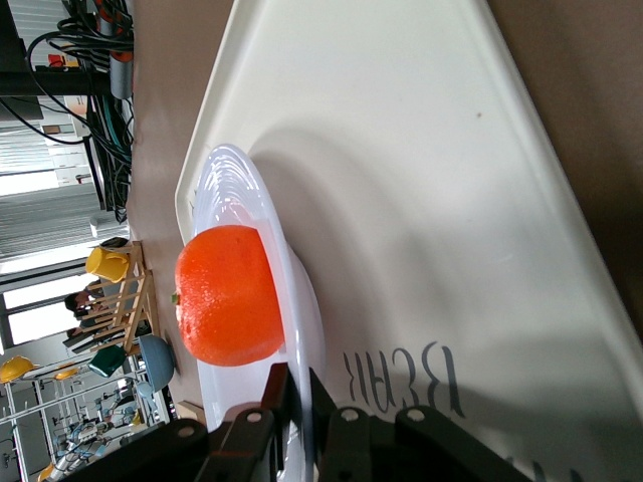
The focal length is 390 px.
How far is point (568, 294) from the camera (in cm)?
9.6
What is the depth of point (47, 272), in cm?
112.3
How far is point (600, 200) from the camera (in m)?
0.089
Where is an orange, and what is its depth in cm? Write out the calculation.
Pixel: (228, 316)
Edge pixels: (211, 228), (238, 364)
Span in pixels = √((238 − 211)² + (364 − 228)²) = 139 px
Actual span ≈ 6.8 cm
Depth = focal length × actual span ÷ span in pixels = 390 × 6.8 ÷ 139 = 19.1 cm
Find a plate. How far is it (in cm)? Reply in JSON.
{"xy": [233, 196], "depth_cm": 23.2}
